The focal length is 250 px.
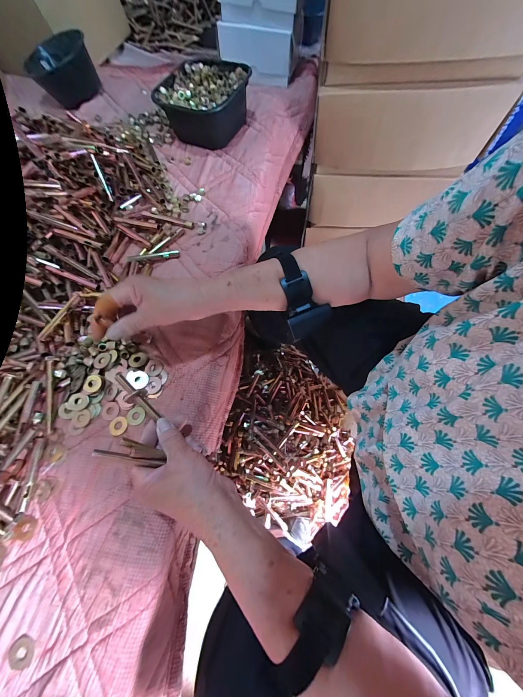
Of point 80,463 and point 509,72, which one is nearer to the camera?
point 80,463

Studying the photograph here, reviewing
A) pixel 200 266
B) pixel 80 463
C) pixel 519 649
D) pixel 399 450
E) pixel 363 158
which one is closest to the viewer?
pixel 519 649

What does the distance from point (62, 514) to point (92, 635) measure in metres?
0.12

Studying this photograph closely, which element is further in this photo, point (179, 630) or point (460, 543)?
point (179, 630)

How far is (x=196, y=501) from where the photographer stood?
0.22 meters

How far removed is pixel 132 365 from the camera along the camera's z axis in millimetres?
353

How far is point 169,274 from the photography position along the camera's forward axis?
0.42 m

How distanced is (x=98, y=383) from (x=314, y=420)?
1.632 ft

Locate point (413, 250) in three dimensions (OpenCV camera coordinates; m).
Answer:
(0.161, -0.104, 0.263)

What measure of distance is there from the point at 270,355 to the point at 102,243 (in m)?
0.53

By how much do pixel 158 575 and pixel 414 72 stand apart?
902mm

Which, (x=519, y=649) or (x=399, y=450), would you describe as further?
(x=399, y=450)

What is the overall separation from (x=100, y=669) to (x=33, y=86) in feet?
3.53

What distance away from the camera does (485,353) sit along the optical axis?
21.6 cm

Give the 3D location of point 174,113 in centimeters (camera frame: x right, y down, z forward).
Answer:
(-16.6, -45.1, 47.7)

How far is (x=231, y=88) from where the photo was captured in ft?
1.58

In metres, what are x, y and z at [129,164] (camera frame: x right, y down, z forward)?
(-0.257, -0.360, 0.486)

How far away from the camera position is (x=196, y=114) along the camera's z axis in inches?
18.31

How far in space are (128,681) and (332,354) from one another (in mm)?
445

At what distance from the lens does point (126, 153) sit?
49.2cm

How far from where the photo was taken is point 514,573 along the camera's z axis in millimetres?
172

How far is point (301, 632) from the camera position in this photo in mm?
191

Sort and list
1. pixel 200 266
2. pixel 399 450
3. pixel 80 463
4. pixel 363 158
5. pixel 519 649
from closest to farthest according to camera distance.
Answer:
pixel 519 649
pixel 399 450
pixel 80 463
pixel 200 266
pixel 363 158
